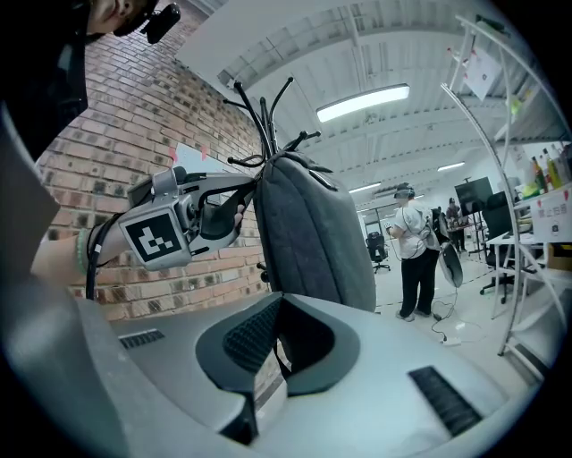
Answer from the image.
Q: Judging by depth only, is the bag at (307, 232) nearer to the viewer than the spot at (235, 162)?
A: Yes.
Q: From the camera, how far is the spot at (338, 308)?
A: 7.9 centimetres.
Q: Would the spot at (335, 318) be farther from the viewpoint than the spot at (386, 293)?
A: No.
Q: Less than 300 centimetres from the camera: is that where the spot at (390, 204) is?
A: No.
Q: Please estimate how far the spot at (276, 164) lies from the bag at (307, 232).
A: 12.6 centimetres.
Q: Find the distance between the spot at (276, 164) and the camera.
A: 21.5 centimetres.
